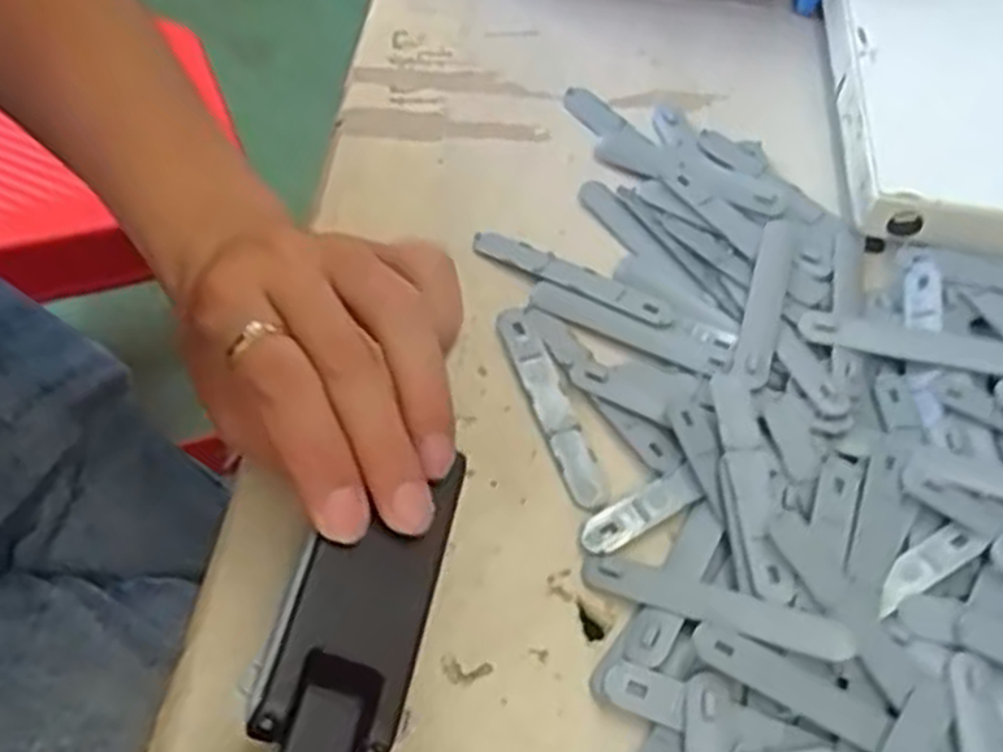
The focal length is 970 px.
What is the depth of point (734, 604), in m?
0.334
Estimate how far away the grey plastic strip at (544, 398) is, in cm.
38.9
